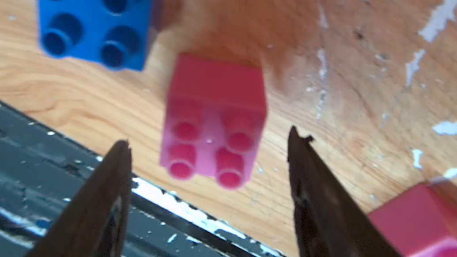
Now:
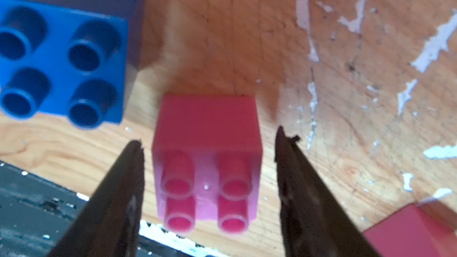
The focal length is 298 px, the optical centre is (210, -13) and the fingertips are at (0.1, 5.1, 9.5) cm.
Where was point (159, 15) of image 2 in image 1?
out of view
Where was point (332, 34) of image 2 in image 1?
[341, 0]
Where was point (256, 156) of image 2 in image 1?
[260, 117]
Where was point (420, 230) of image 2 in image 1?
[432, 214]
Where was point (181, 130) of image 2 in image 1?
[194, 83]
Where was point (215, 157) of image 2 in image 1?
[221, 114]
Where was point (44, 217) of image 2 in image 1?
[66, 179]
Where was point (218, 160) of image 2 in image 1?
[224, 117]
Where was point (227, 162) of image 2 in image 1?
[232, 118]
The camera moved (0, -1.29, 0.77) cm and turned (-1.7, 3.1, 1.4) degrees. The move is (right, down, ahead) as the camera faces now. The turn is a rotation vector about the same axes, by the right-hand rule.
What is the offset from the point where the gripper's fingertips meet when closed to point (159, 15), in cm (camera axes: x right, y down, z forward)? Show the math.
Same point in image 1: out of view, so can't triangulate
Depth by eye ≈ 8.8 cm
Right of the camera = (x - centre x) × depth / focal length = (159 - 210) × 8.8 / 298 = -1.5 cm
Down from the camera = (y - centre y) × depth / focal length = (15 - (-13)) × 8.8 / 298 = 0.8 cm
From the fingertips = (right, down, depth) - fingertips = (-1.5, 0.8, 8.8) - (0.1, 5.1, 9.5) = (-1.6, -4.3, -0.7) cm
Between the fingers? no
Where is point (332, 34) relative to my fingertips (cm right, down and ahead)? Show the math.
Same point in image 1: (341, 0)
Lens distortion: small
Without the rotation = (341, 0) rotated by (1.7, -3.1, -1.4) degrees = (322, -12)
Parallax in y = -12 - 34 = -46 px
Pixels from centre = -12 - (-13) = 1 px
Depth = (focal length × move down - pixels from centre × move ahead) / parallax = (298 × (-1.29) - 1 × 0.77) / (-46) = (-384.42 - 0.77) / (-46) = -385.19 / (-46) = 8.4 cm
Right of the camera = (x - centre x) × depth / focal length = (332 - 210) × 8.4 / 298 = 3.4 cm
Down from the camera = (y - centre y) × depth / focal length = (34 - (-13)) × 8.4 / 298 = 1.3 cm
From the fingertips = (right, down, depth) - fingertips = (3.4, 1.3, 8.4) - (0.1, 5.1, 9.5) = (3.3, -3.8, -1.1) cm
Between the fingers? no
